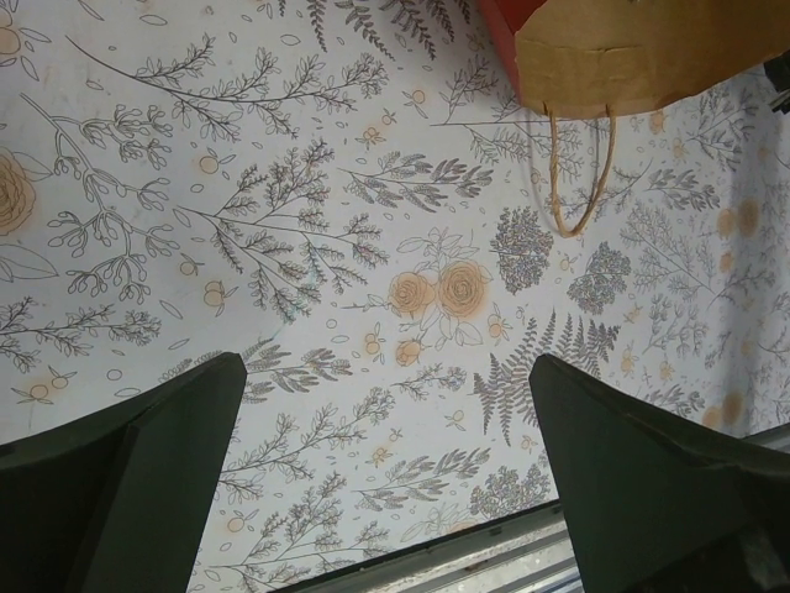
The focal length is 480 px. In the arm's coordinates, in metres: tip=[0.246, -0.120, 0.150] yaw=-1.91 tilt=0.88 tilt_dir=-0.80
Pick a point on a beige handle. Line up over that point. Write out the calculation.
Beige handle: at (577, 229)
Going straight down, the gripper lands at: (273, 312)
Gap right in the picture ≈ 0.234 m
Gap up in the picture ≈ 0.052 m
Picture right, in the arm's axes = (cos(yaw), sin(yaw)) = (cos(-1.91), sin(-1.91)) = (-0.333, -0.943)
Picture up, in the arm's axes = (-sin(yaw), cos(yaw)) = (0.943, -0.333)
Move = gap right × picture right + gap up × picture up = 0.234 × (-0.333, -0.943) + 0.052 × (0.943, -0.333) = (-0.029, -0.238) m
Goal = tip + move = (0.246, -0.120) + (-0.029, -0.238) = (0.217, -0.358) m
Distance to move = √((-0.029)² + (-0.238)²) = 0.240 m
Lined up already (within 0.02 m)? 0.240 ≥ 0.02, so no
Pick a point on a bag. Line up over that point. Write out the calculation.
Bag: at (583, 58)
Going straight down, the gripper lands at: (273, 312)
Gap right in the picture ≈ 0.226 m
Gap up in the picture ≈ 0.174 m
Picture right, in the arm's axes = (cos(yaw), sin(yaw)) = (cos(-1.91), sin(-1.91)) = (-0.333, -0.943)
Picture up, in the arm's axes = (-sin(yaw), cos(yaw)) = (0.943, -0.333)
Move = gap right × picture right + gap up × picture up = 0.226 × (-0.333, -0.943) + 0.174 × (0.943, -0.333) = (0.089, -0.271) m
Goal = tip + move = (0.246, -0.120) + (0.089, -0.271) = (0.335, -0.391) m
Distance to move = √(0.089² + (-0.271)²) = 0.285 m
Lined up already (within 0.02 m)? 0.285 ≥ 0.02, so no
